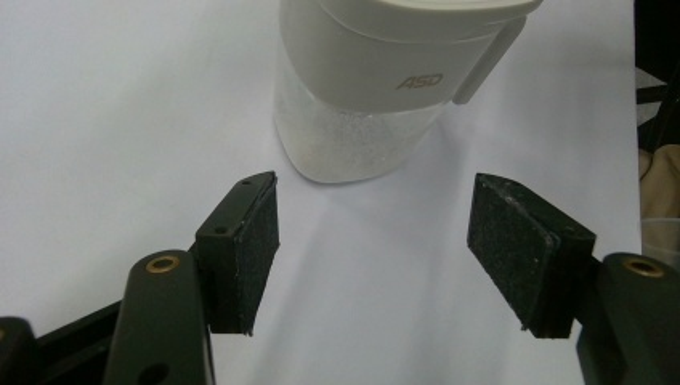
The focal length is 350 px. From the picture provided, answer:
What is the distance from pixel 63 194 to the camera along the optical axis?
16.0 centimetres

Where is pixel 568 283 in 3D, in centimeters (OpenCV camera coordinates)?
(4.9, 2.0, 7.4)

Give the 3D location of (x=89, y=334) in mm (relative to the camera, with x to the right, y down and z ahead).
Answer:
(-46, 27, 64)

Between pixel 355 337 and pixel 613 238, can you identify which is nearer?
pixel 355 337

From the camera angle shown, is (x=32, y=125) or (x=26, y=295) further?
(x=32, y=125)

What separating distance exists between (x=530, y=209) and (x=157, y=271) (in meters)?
0.08

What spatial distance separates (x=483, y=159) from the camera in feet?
0.73

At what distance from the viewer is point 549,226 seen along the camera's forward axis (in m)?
0.07

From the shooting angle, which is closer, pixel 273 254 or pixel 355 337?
pixel 273 254

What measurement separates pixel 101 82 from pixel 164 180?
0.07 meters

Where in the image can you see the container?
(377, 89)

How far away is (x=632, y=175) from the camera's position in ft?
0.81

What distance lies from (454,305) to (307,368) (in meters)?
0.08

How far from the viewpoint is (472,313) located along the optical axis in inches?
6.90

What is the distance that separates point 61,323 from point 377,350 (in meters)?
0.13

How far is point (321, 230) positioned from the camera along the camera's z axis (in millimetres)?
178

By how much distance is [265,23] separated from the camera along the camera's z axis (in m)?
0.23

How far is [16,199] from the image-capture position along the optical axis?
6.11 inches
